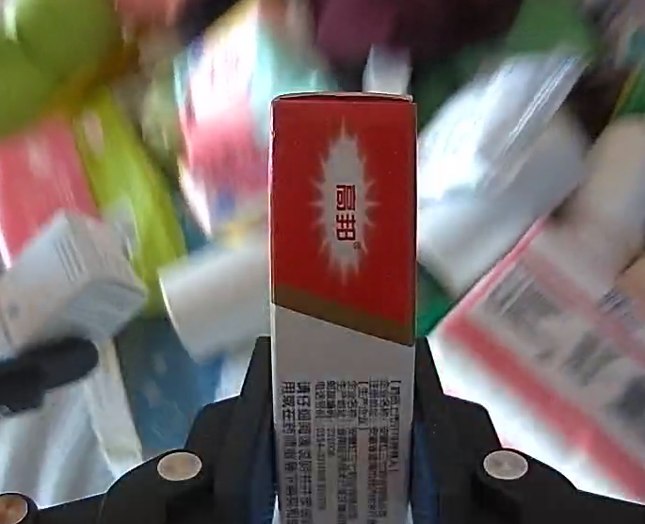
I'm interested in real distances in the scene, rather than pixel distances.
(1) What distance is there between pixel (572, 439) and pixel (514, 95)?
Solution: The distance is about 5.7 in.
(2) How far from pixel (223, 502) is pixel (255, 510)?
Solution: I get 0.2 in.
(3) Pixel (255, 510) vs pixel (193, 339): is the first one farther from the camera?
Solution: no
(4) At what distance from the camera does pixel (249, 508) appear?
Solution: The depth is 3.0 in.
